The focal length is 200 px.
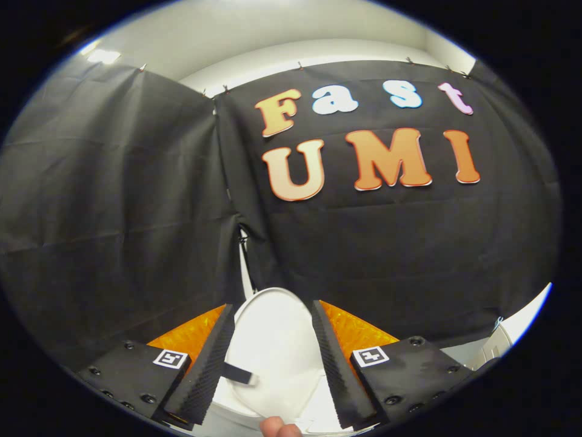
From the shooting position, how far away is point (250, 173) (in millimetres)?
1218

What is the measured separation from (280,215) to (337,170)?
427 millimetres

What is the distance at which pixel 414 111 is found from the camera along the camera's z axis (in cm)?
74.3

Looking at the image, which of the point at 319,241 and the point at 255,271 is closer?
the point at 319,241

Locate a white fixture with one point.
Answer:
(498, 343)

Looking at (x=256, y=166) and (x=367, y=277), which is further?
(x=256, y=166)

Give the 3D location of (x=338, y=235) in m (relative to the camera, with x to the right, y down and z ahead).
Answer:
(0.241, 0.095, 0.980)

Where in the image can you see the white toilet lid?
(276,346)

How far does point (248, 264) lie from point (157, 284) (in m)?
0.683

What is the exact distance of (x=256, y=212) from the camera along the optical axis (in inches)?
47.88

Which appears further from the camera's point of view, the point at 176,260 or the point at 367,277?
the point at 367,277

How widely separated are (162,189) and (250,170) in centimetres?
60.2

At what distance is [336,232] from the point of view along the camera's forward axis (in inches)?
38.75

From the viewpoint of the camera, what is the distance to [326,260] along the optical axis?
1.025m

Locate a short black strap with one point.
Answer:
[236, 372]

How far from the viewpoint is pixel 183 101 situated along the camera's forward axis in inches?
35.12

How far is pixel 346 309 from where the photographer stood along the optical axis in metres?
1.000

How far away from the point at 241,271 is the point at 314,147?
3.150 ft

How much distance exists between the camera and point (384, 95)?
2.617 ft

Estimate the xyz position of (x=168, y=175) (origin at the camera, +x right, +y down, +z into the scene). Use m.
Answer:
(-0.570, -0.244, 0.792)
